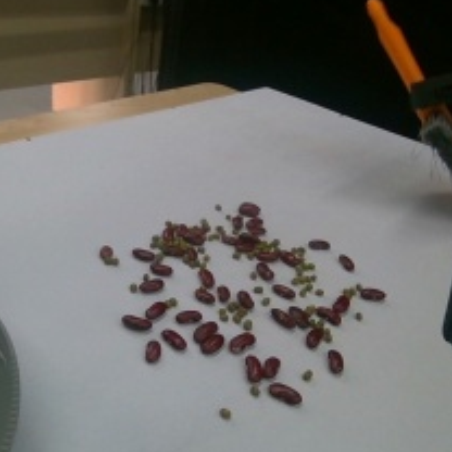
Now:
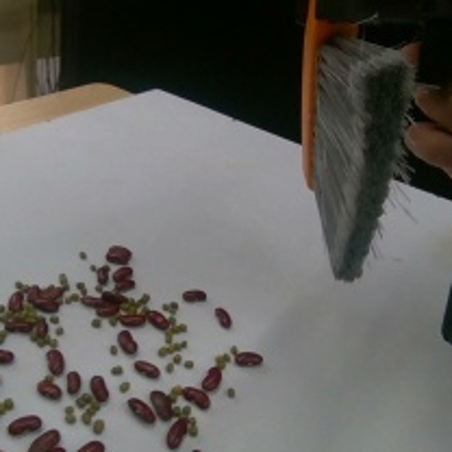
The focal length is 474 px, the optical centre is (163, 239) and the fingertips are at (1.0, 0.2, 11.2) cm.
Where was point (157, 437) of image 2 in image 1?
[297, 339]
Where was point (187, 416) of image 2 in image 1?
[322, 327]
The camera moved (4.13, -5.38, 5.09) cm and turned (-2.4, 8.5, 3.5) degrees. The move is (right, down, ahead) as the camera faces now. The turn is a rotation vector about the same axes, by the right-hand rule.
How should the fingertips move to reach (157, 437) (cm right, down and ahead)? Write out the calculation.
Match in image 1: (297, 339)
Lens distortion: small
Corrected for the turn = (297, 339) rotated by (2.4, -8.5, -3.5) degrees = (228, 310)
Disparity in y = 310 − 437 = -127 px
Pixels from centre = 310 − 239 = 71 px
Depth = (focal length × move down − pixels from centre × move ahead) / disparity = (474 × (-5.38) − 71 × 5.09) / (-127) = (-2550.12 − 361.39) / (-127) = -2911.51 / (-127) = 22.9 cm
Right of the camera = (x − centre x) × depth / focal length = (157 − 163) × 22.9 / 474 = -0.3 cm
Down from the camera = (y − centre y) × depth / focal length = (437 − 239) × 22.9 / 474 = 9.6 cm
Offset = (right, down, depth) − fingertips = (-0.3, 9.6, 22.9) − (1.0, 0.2, 11.2) = (-1.3, 9.4, 11.7) cm
Between the fingers? no
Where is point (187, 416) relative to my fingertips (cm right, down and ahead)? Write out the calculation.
Match in image 1: (322, 327)
Lens distortion: small
Corrected for the turn = (322, 327) rotated by (2.4, -8.5, -3.5) degrees = (250, 296)
Disparity in y = 296 − 416 = -120 px
Pixels from centre = 296 − 239 = 57 px
Depth = (focal length × move down − pixels from centre × move ahead) / disparity = (474 × (-5.38) − 57 × 5.09) / (-120) = (-2550.12 − 290.13) / (-120) = -2840.25 / (-120) = 23.7 cm
Right of the camera = (x − centre x) × depth / focal length = (187 − 163) × 23.7 / 474 = 1.2 cm
Down from the camera = (y − centre y) × depth / focal length = (416 − 239) × 23.7 / 474 = 8.8 cm
Offset = (right, down, depth) − fingertips = (1.2, 8.8, 23.7) − (1.0, 0.2, 11.2) = (0.2, 8.6, 12.5) cm
Between the fingers? no
